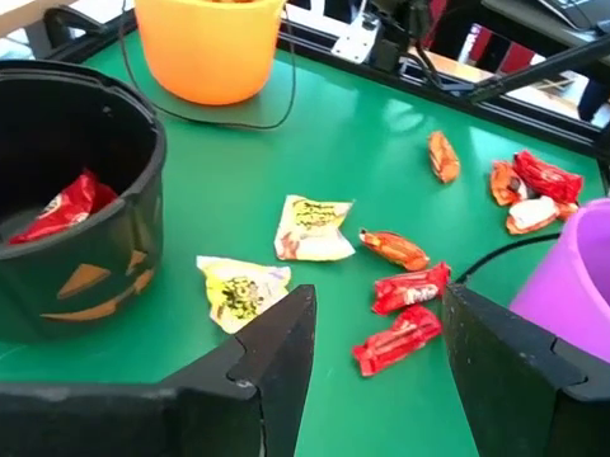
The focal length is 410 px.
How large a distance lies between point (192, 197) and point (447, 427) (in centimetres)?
30.9

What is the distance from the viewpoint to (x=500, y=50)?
1148 millimetres

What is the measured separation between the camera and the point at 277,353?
68 millimetres

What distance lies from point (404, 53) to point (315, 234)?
0.379m

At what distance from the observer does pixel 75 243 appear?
0.216m

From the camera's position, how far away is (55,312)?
9.95 inches

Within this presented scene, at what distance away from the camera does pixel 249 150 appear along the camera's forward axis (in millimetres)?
477

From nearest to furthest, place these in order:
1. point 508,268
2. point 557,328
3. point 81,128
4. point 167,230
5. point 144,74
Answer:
point 557,328 → point 81,128 → point 167,230 → point 508,268 → point 144,74

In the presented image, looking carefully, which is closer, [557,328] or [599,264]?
[557,328]

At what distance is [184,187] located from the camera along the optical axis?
425mm

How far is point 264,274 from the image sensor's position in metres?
0.348

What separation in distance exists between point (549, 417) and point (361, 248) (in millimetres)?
353

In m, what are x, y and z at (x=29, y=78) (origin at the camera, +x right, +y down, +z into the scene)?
(-0.195, -0.107, 0.302)

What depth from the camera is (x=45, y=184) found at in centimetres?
35.4

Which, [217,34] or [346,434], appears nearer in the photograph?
[346,434]

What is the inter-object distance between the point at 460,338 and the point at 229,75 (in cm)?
45.3

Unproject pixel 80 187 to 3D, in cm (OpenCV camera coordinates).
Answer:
(-17.6, -3.2, 33.2)

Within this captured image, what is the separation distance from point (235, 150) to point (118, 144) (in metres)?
0.163

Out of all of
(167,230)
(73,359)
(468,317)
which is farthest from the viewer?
(167,230)

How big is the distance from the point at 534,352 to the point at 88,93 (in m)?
0.335

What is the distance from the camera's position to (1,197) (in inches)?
13.36

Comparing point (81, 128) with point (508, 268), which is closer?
point (81, 128)

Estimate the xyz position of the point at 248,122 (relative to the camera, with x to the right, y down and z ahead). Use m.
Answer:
(-0.068, -0.129, 0.508)
